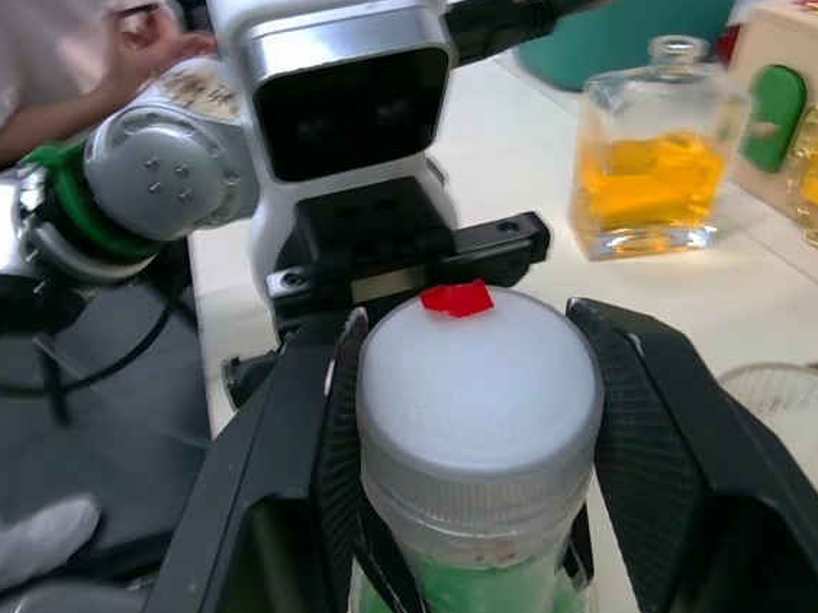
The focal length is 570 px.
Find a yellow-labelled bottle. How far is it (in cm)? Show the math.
Pixel: (662, 128)
Endpoints: (650, 253), (674, 37)
Size in the image = sqrt((674 - 650)^2 + (253 - 37)^2) = 217 px
Physical size ≈ 14.3 cm
Distance = focal length * physical size / size in the image = 570 * 14.3 / 217 = 37.6 cm
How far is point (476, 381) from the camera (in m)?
0.08
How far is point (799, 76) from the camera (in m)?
0.39
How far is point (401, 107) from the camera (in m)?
0.12
